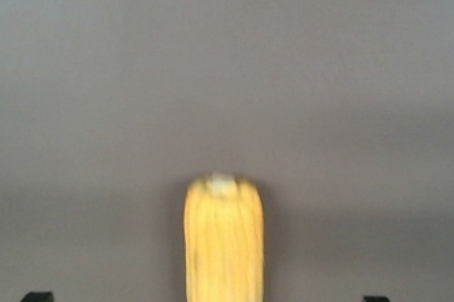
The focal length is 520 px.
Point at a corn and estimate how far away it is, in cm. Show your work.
Pixel: (224, 224)
Edges: (187, 293), (262, 293)
Size in the image = 262 − 187 = 75 px
Physical size ≈ 4.8 cm
Distance = focal length × physical size / size in the image = 520 × 4.8 / 75 = 33.3 cm
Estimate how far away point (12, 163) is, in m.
0.355
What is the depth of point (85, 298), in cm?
37.2
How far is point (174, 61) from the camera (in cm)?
34.2
